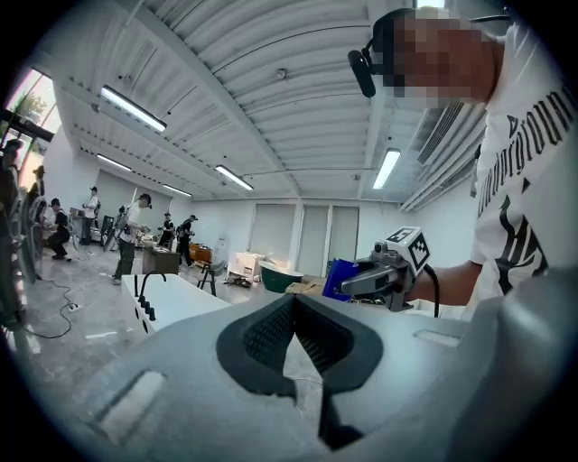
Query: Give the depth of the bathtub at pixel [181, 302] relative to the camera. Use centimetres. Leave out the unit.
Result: 100.6
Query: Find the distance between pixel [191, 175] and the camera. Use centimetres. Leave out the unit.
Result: 372.5
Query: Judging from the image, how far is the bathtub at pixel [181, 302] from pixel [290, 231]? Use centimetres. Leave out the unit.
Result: 357.8
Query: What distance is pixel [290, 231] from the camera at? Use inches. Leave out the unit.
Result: 172.1
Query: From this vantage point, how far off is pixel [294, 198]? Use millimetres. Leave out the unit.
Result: 4437
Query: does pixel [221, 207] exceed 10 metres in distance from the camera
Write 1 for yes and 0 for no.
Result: 0
